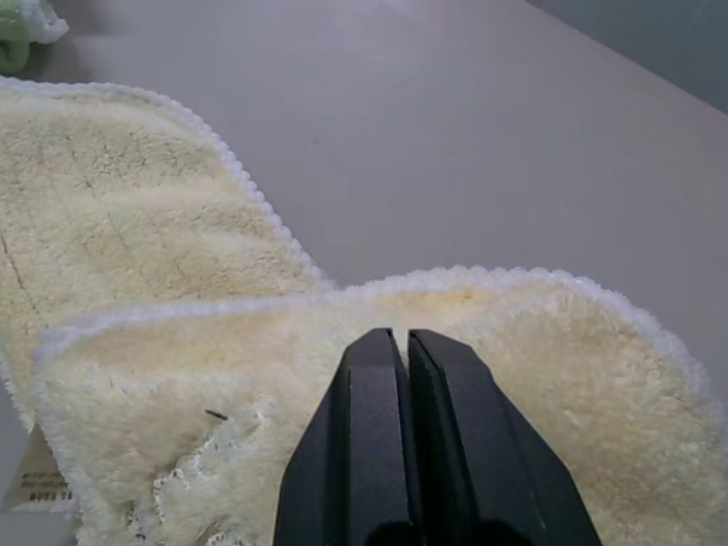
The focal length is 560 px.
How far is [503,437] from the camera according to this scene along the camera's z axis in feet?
0.226

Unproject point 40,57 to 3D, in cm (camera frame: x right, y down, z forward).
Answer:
(-17.4, -11.6, 29.5)

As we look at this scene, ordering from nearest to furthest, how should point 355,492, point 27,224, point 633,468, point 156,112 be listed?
point 355,492 → point 633,468 → point 27,224 → point 156,112

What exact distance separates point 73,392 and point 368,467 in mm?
68

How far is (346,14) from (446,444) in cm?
44.5

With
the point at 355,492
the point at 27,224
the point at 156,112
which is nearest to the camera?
the point at 355,492

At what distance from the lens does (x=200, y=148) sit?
9.47 inches

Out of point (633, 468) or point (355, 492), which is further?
point (633, 468)

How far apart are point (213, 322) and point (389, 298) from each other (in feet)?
0.124

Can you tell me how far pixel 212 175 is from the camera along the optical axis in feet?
0.759

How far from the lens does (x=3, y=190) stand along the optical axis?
191 millimetres

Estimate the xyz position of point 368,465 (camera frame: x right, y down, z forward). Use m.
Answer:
(0.000, 0.022, 0.064)

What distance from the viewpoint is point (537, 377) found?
101 mm

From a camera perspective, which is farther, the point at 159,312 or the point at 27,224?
the point at 27,224

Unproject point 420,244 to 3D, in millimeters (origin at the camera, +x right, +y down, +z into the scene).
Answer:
(25, -12, 251)

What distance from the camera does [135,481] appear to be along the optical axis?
100mm

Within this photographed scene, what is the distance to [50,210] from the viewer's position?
184mm

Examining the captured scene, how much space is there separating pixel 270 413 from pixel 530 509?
5.2cm

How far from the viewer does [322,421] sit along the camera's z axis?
0.074 meters

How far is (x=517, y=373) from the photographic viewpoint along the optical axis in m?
0.101

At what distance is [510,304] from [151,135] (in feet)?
0.606

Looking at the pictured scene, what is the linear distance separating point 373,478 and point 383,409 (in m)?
0.011
